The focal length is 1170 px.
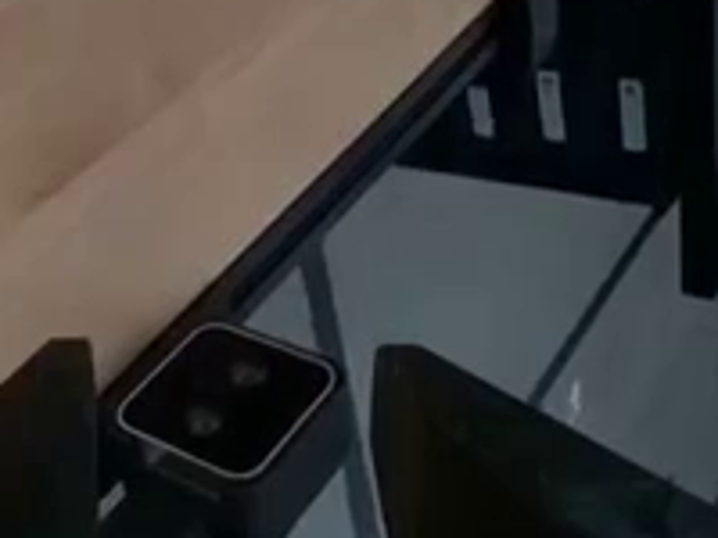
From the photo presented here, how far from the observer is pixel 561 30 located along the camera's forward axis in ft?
2.14

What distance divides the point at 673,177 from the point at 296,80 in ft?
1.29

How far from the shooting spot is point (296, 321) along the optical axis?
195.3 cm

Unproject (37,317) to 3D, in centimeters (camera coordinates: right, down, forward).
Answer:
(-7.7, 1.2, 27.0)

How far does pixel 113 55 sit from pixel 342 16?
105 millimetres

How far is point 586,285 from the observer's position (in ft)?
10.29

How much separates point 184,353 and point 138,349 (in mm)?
16

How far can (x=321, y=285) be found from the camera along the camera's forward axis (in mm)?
2003

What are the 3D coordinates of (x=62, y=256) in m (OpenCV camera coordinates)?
(-0.072, -0.003, 0.273)

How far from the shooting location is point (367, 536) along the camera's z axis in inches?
89.58

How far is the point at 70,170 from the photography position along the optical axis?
0.887 ft

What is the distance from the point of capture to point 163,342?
307 millimetres

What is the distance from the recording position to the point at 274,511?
27.3cm

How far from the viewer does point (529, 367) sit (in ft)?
9.49

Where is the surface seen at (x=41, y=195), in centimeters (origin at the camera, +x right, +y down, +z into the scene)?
(-7.5, -1.7, 26.3)
